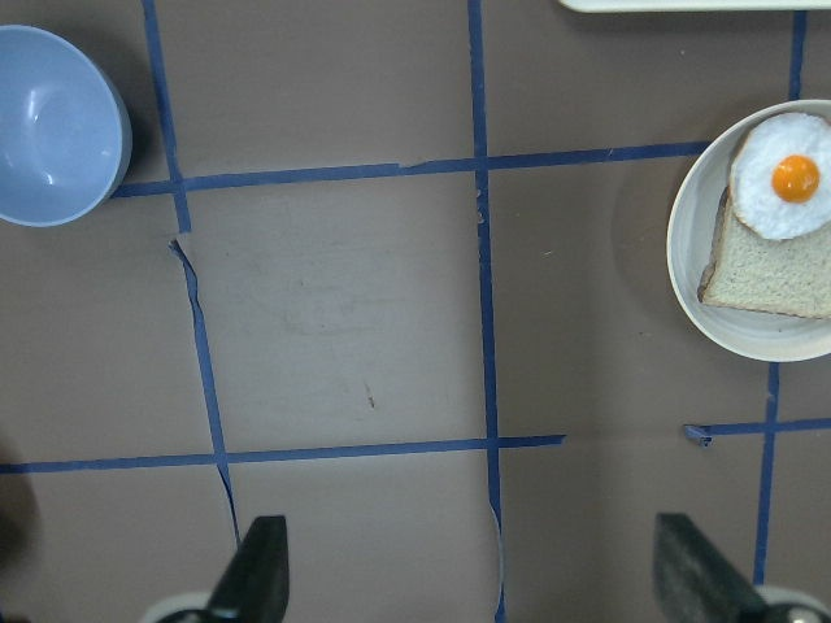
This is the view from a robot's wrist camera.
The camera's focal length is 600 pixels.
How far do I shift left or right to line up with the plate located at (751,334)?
In the left-right direction, the plate located at (751,334) is displaced from the claw by 252 millimeters right.
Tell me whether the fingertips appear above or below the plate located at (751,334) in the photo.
In the photo, the fingertips are below the plate located at (751,334).
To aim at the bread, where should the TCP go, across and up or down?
The gripper is lined up with the bread once it moves 246 millimeters right and 54 millimeters up.
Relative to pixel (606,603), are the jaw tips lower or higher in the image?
In the image, the jaw tips appear higher than pixel (606,603).
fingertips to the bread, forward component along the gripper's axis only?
Along the tool axis, the bread sits beyond the tool tip by 316 millimeters.
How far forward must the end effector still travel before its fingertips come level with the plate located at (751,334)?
To be level with the plate located at (751,334), the gripper must still advance 329 millimeters.
